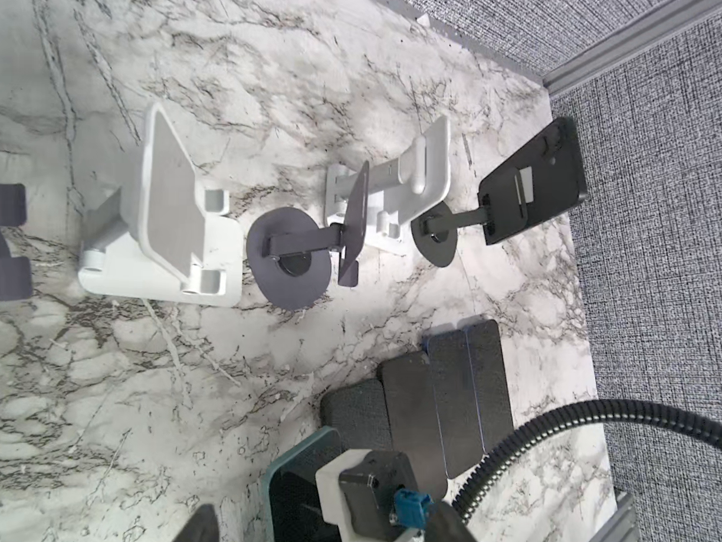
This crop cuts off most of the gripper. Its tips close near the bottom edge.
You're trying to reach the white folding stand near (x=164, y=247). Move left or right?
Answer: Left!
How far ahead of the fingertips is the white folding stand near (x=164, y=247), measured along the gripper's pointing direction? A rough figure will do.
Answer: 11 cm ahead.
